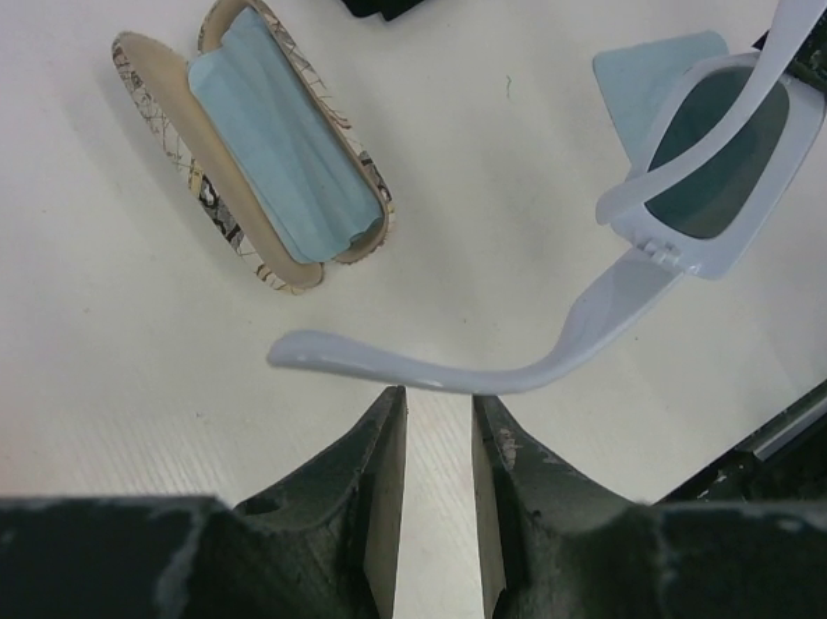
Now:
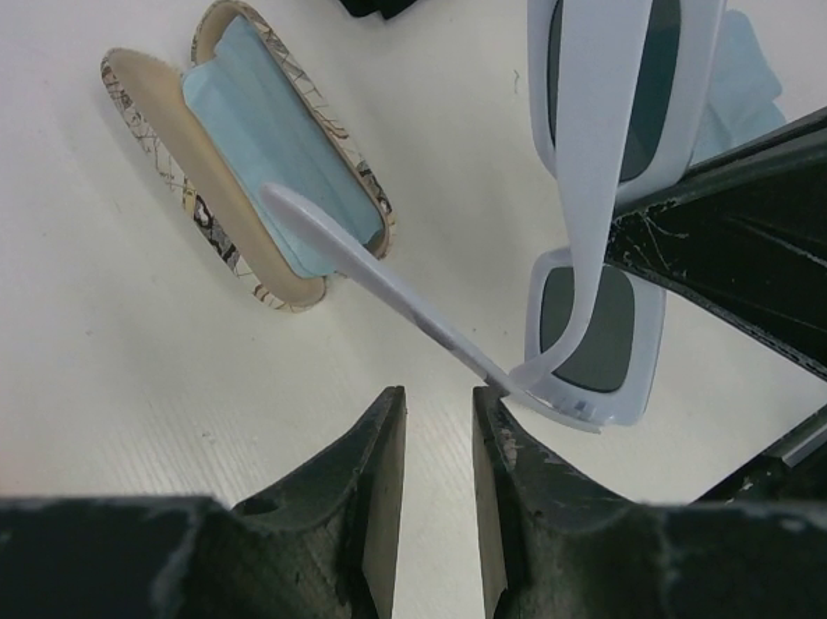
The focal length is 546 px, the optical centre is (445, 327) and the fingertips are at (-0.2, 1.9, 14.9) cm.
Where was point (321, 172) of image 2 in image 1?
[323, 160]
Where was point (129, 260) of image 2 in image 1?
[128, 238]
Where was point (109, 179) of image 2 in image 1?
[111, 159]
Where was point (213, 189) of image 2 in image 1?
[216, 172]
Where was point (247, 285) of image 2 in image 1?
[250, 264]
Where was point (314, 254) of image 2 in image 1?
[313, 240]
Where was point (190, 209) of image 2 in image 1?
[195, 189]
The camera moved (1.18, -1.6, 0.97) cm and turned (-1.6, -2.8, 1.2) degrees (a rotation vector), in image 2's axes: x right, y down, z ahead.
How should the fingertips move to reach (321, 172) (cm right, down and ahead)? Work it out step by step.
Same point in image 1: (323, 160)
Lens distortion: small
Without the rotation = (323, 160) rotated by (1.6, 2.8, -1.2) degrees = (346, 147)
Shift in x = 346 − 321 = 25 px
Pixels from centre = 346 − 445 = -99 px
Depth = (focal length × move right − pixels from centre × move ahead) / shift = (546 × 1.18 − (-99) × 0.97) / 25 = (644.28 − (-96.03)) / 25 = 740.31 / 25 = 29.6 cm
Right of the camera = (x − centre x) × depth / focal length = (321 − 445) × 29.6 / 546 = -6.7 cm
Down from the camera = (y − centre y) × depth / focal length = (172 − 327) × 29.6 / 546 = -8.4 cm
From the fingertips = (right, down, depth) − fingertips = (-6.7, -8.4, 29.6) − (-0.2, 1.9, 14.9) = (-6.5, -10.3, 14.7) cm
If I closed now, would that point be between the fingertips? no
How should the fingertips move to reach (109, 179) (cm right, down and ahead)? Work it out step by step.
Same point in image 1: (111, 159)
Lens distortion: small
Without the rotation = (111, 159) rotated by (1.6, 2.8, -1.2) degrees = (140, 154)
Shift in x = 140 − 109 = 31 px
Pixels from centre = 140 − 445 = -305 px
Depth = (focal length × move right − pixels from centre × move ahead) / shift = (546 × 1.18 − (-305) × 0.97) / 31 = (644.28 − (-295.85)) / 31 = 940.13 / 31 = 30.3 cm
Right of the camera ≈ -18.9 cm
Down from the camera ≈ -8.4 cm
From the fingertips = (right, down, depth) − fingertips = (-18.9, -8.4, 30.3) − (-0.2, 1.9, 14.9) = (-18.7, -10.3, 15.4) cm
If I closed now, would that point be between the fingertips? no
